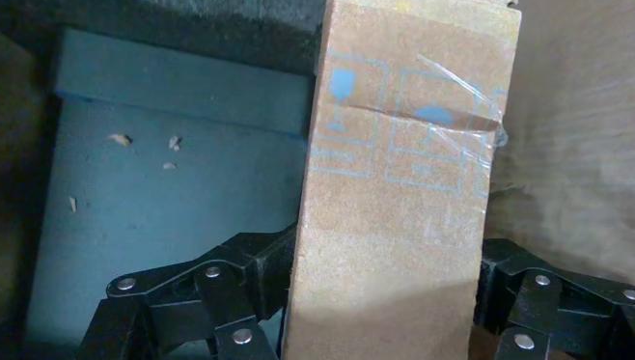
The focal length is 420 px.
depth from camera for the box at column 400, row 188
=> The distance from the camera to the box at column 400, row 188 is 11.4cm.
